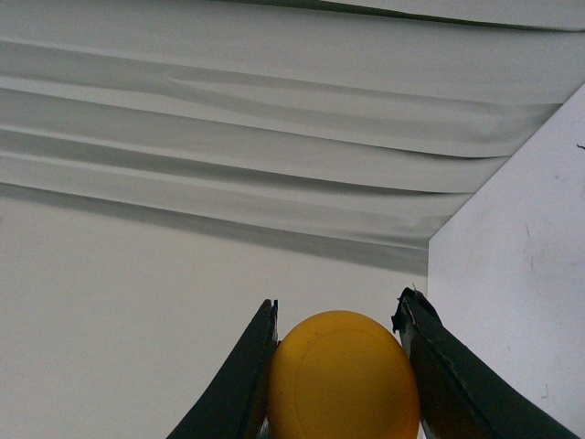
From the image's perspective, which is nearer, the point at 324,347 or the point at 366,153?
the point at 324,347

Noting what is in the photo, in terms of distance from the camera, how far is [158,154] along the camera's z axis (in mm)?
638

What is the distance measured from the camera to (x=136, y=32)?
409 mm

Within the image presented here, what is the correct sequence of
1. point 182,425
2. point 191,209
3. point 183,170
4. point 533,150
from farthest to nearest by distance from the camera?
point 191,209, point 183,170, point 533,150, point 182,425

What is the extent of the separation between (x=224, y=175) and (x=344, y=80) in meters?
0.323

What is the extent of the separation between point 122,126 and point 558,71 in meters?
0.605

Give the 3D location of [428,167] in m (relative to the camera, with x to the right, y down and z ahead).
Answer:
(0.226, -0.094, 0.609)

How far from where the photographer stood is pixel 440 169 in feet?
2.014

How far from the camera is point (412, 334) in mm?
86

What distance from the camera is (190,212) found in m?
0.871

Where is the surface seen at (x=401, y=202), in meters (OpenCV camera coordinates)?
(0.214, -0.043, 0.720)

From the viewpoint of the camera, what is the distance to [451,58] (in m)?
0.401

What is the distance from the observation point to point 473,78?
42.2cm

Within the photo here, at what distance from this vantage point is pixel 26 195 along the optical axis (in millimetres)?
926

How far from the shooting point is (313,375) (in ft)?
0.257

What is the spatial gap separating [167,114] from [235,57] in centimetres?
17.5

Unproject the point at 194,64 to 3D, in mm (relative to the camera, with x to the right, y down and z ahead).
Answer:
(-119, -192, 436)

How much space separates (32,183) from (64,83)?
0.461 metres

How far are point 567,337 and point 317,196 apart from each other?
443mm

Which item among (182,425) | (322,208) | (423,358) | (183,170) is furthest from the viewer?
(322,208)

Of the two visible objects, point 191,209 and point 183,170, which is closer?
point 183,170

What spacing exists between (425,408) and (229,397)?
4.5cm

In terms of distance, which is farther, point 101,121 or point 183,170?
point 183,170
